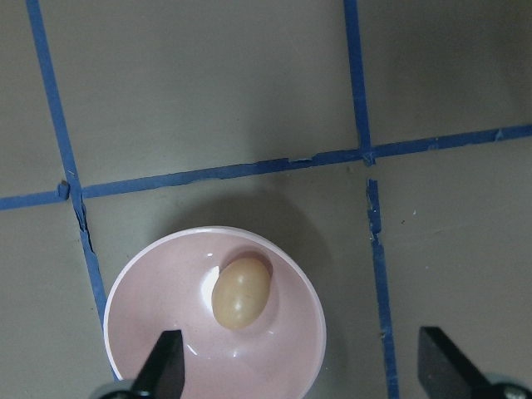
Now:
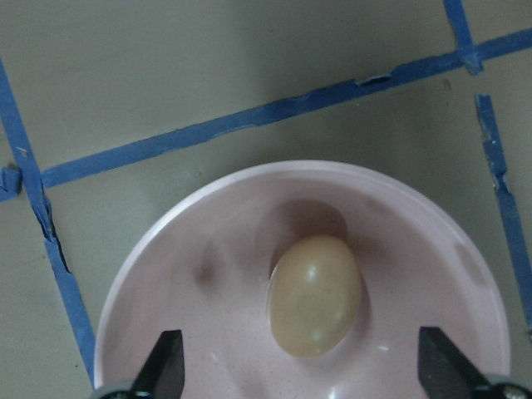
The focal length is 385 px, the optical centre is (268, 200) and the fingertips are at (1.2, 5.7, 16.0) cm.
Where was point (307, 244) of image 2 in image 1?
[242, 263]
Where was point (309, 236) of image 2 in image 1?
[245, 258]
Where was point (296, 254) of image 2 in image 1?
[234, 268]
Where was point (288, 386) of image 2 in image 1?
[219, 341]
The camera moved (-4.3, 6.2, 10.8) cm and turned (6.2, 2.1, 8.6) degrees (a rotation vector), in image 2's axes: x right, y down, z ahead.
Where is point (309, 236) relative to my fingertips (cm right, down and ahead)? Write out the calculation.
Same point in image 1: (245, 258)
Lens distortion: small
Without the rotation = (245, 258) rotated by (-6.2, -2.1, -8.6) degrees = (242, 305)
Parallax in y = 305 - 236 = 69 px
Pixels from centre = 305 - 200 = 105 px
Depth = (focal length × move down - pixels from centre × move ahead) / parallax = (385 × 6.2 - 105 × 10.8) / 69 = (2387 - 1134) / 69 = 1253 / 69 = 18.2 cm
Right of the camera = (x - centre x) × depth / focal length = (309 - 268) × 18.2 / 385 = 1.9 cm
Down from the camera = (y - centre y) × depth / focal length = (236 - 200) × 18.2 / 385 = 1.7 cm
Offset = (right, down, depth) - fingertips = (1.9, 1.7, 18.2) - (1.2, 5.7, 16.0) = (0.7, -4.0, 2.2) cm
Would the fingertips close on that exact spot? no
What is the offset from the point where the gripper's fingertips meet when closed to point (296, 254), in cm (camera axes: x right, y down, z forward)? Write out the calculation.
Same point in image 1: (234, 268)
Lens distortion: small
Without the rotation = (234, 268) rotated by (-6.2, -2.1, -8.6) degrees = (233, 318)
Parallax in y = 318 - 254 = 64 px
Pixels from centre = 318 - 200 = 118 px
Depth = (focal length × move down - pixels from centre × move ahead) / parallax = (385 × 6.2 - 118 × 10.8) / 64 = (2387 - 1274.4) / 64 = 1112.6 / 64 = 17.4 cm
Right of the camera = (x - centre x) × depth / focal length = (296 - 268) × 17.4 / 385 = 1.3 cm
Down from the camera = (y - centre y) × depth / focal length = (254 - 200) × 17.4 / 385 = 2.4 cm
Offset = (right, down, depth) - fingertips = (1.3, 2.4, 17.4) - (1.2, 5.7, 16.0) = (0.1, -3.3, 1.4) cm
Would the fingertips close on that exact spot? no
